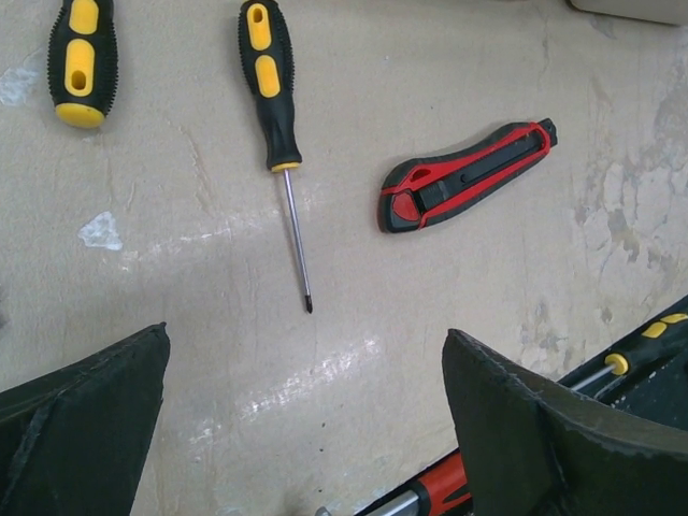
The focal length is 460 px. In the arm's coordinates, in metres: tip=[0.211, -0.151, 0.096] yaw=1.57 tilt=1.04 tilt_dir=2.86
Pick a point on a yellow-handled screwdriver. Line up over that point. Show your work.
Yellow-handled screwdriver: pixel (81, 43)
Where the gripper would land: (237, 332)
Gap right in the picture: about -0.075 m
Gap up in the picture: about 0.114 m
Picture right, in the arm's axes = (cos(yaw), sin(yaw)) = (cos(1.57), sin(1.57)) = (0.001, 1.000)
Picture up, in the arm's axes = (-sin(yaw), cos(yaw)) = (-1.000, 0.001)
Move = gap right * picture right + gap up * picture up = -0.075 * (0.001, 1.000) + 0.114 * (-1.000, 0.001) = (-0.114, -0.075) m
New position = tip + move = (0.211, -0.151) + (-0.114, -0.075) = (0.097, -0.226) m
Length of the move = sqrt((-0.114)^2 + (-0.075)^2) = 0.136 m
Lined up already (within 0.02 m)? 0.136 >= 0.02, so no
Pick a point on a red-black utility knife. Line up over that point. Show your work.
Red-black utility knife: pixel (435, 185)
Where the gripper would land: (237, 332)
Gap right in the picture: about 0.106 m
Gap up in the picture: about 0.082 m
Picture right, in the arm's axes = (cos(yaw), sin(yaw)) = (cos(1.57), sin(1.57)) = (0.001, 1.000)
Picture up, in the arm's axes = (-sin(yaw), cos(yaw)) = (-1.000, 0.001)
Move = gap right * picture right + gap up * picture up = 0.106 * (0.001, 1.000) + 0.082 * (-1.000, 0.001) = (-0.082, 0.106) m
New position = tip + move = (0.211, -0.151) + (-0.082, 0.106) = (0.129, -0.045) m
Length of the move = sqrt((-0.082)^2 + 0.106^2) = 0.134 m
Lined up already (within 0.02 m)? 0.134 >= 0.02, so no
